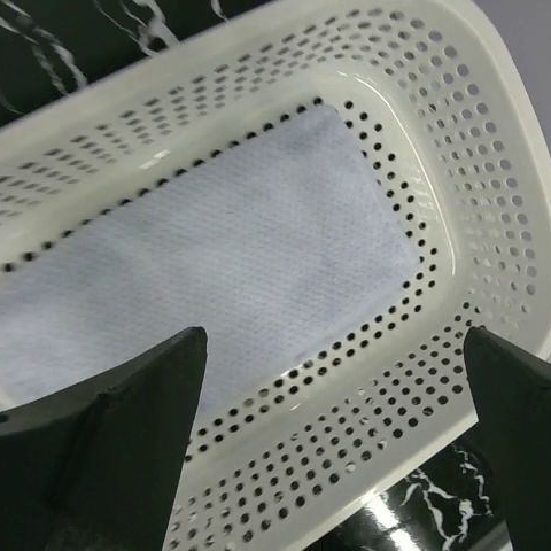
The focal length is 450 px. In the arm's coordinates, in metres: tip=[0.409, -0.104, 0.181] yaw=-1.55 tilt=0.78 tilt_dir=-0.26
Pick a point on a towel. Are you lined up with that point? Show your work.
Towel: at (274, 247)
Going straight down, the gripper lands at: (275, 282)
Error right in the image ≈ 0.000 m
Error up in the image ≈ 0.023 m
Image right, in the arm's axes = (cos(yaw), sin(yaw)) = (cos(-1.55), sin(-1.55)) = (0.021, -1.000)
Image up, in the arm's axes = (-sin(yaw), cos(yaw)) = (1.000, 0.021)
Move = error right × image right + error up × image up = 0.000 × (0.021, -1.000) + 0.023 × (1.000, 0.021) = (0.023, 0.000) m
Goal = tip + move = (0.409, -0.104) + (0.023, 0.000) = (0.432, -0.104) m
Length of the move = √(0.023² + 0.000²) = 0.023 m
Lined up (within 0.02 m)? 0.023 ≥ 0.02, so no
